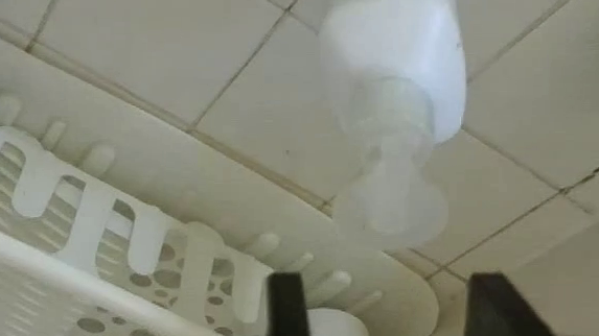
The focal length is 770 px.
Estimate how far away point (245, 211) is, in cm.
53.8
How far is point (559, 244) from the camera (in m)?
0.534
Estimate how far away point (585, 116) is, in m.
0.450
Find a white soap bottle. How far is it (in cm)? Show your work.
Position in the image: (394, 62)
Endpoints: (321, 52), (460, 42)
Size in pixels = √((460 − 321)² + (52 − 42)²) = 139 px
Actual size ≈ 5.0 cm
Depth = focal length × actual size / size in pixels = 770 × 5.0 / 139 = 27.7 cm
